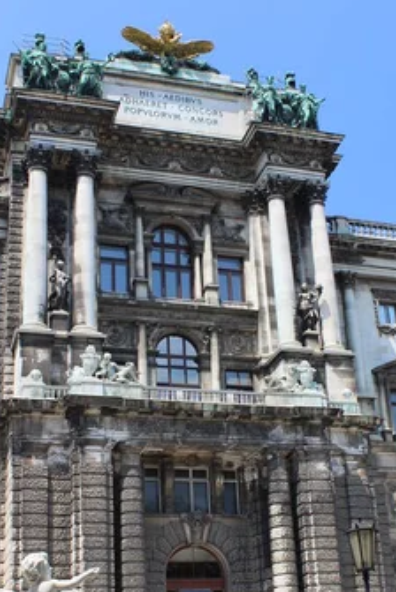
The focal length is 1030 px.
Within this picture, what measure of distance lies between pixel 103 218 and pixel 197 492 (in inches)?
453

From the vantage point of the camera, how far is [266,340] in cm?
4086

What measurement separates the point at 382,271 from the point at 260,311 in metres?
7.93

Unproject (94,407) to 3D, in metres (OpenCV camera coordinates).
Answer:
(-3.44, 3.71, 34.21)

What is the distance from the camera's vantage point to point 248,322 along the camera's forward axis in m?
41.4

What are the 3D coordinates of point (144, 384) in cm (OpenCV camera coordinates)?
(-192, 315, 3660)

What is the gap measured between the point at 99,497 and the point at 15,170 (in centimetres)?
1386

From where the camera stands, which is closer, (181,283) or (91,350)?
(91,350)

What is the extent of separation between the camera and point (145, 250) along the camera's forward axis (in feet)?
136

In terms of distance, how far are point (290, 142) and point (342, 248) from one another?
18.5 ft

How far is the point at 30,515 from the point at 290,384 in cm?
1046

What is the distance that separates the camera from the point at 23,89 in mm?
39731

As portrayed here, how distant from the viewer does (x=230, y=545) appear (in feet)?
122

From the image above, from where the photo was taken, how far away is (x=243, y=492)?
37.9 meters

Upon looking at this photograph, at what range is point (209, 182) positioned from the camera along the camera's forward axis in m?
43.0

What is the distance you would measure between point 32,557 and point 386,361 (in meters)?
31.2

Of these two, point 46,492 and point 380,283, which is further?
point 380,283

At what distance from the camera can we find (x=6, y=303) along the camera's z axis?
38.9m

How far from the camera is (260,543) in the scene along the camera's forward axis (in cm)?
3662

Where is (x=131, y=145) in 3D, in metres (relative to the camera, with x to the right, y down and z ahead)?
(-2.67, -6.07, 42.08)
